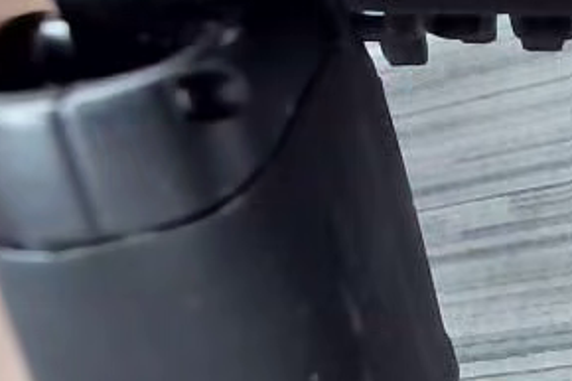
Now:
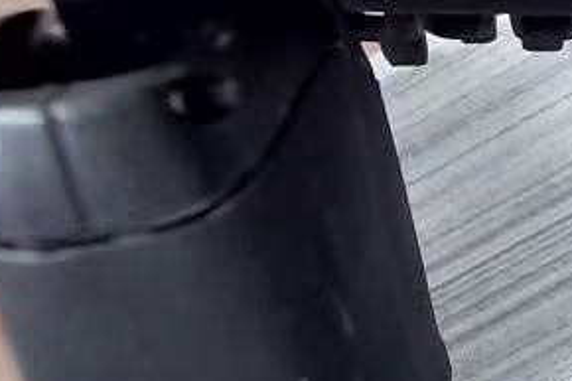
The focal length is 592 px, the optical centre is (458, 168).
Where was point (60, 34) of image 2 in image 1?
on the gripper
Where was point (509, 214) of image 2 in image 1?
out of view
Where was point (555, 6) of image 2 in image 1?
on the gripper
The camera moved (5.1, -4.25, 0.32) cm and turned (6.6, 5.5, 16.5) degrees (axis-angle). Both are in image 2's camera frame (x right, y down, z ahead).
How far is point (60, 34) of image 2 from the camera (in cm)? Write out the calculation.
Same point in image 1: it moves with the camera, so can't triangulate
Depth ≈ 5.7 cm
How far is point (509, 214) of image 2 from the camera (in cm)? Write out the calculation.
Same point in image 1: out of view, so can't triangulate
Depth ≈ 60.3 cm
